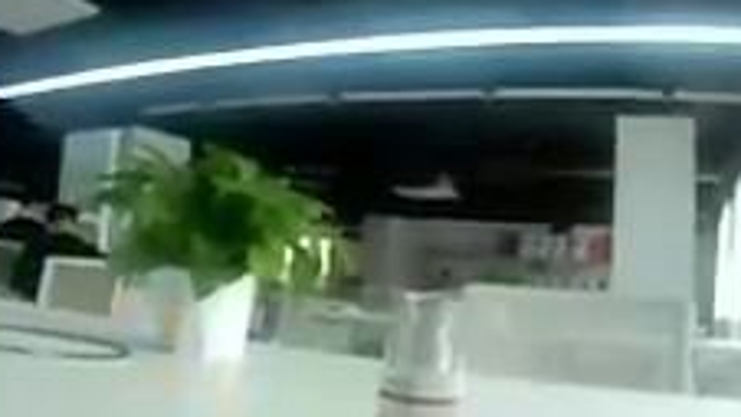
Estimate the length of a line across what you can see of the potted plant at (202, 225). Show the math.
Real size ≈ 26.7 cm
Edge pixels: (134, 154), (257, 282)
Size in pixels = √((257 − 134)² + (282 − 154)²) = 178 px
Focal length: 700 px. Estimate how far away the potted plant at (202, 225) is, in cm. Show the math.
Depth = focal length × real size ÷ size in pixels = 700 × 26.7 ÷ 178 = 105.0 cm
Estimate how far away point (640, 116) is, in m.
4.96
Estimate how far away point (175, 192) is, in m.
0.97
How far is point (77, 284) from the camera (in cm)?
307.1
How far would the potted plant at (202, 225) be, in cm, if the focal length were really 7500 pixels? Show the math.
Depth = focal length × real size ÷ size in pixels = 7500 × 26.7 ÷ 178 = 1125.0 cm
